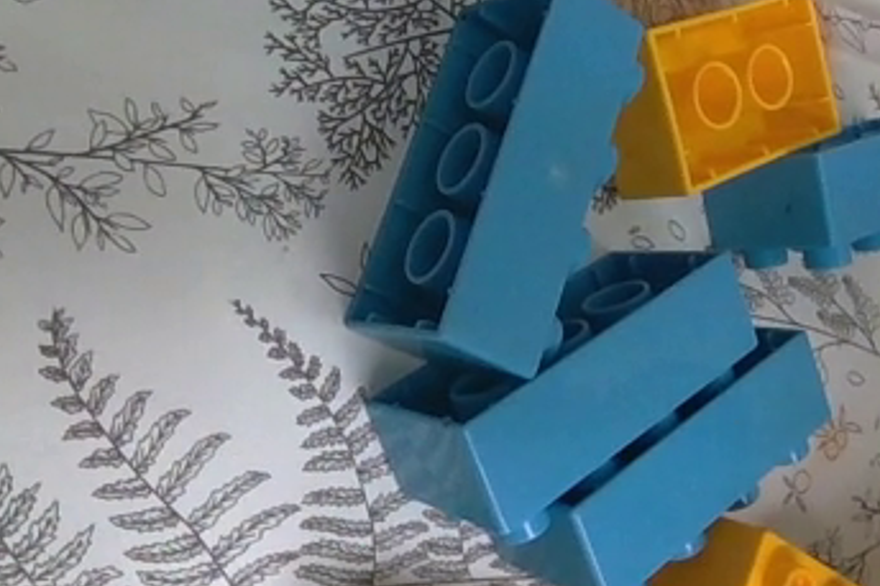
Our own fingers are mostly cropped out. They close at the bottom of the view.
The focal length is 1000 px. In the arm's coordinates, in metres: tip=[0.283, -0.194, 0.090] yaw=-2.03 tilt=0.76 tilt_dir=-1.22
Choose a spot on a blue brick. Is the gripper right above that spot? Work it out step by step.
Blue brick: pixel (482, 239)
Going straight down, the gripper lands at: (188, 466)
Error right in the picture ~ 0.034 m
Error up in the picture ~ 0.035 m
Picture right, in the arm's axes = (cos(yaw), sin(yaw)) = (cos(-2.03), sin(-2.03)) = (-0.443, -0.896)
Picture up, in the arm's axes = (-sin(yaw), cos(yaw)) = (0.896, -0.443)
Move = error right * picture right + error up * picture up = 0.034 * (-0.443, -0.896) + 0.035 * (0.896, -0.443) = (0.016, -0.046) m
Goal = tip + move = (0.283, -0.194) + (0.016, -0.046) = (0.299, -0.240) m
Distance to move = sqrt(0.016**2 + (-0.046)**2) = 0.049 m
Lined up (within 0.02 m)? 0.049 >= 0.02, so no
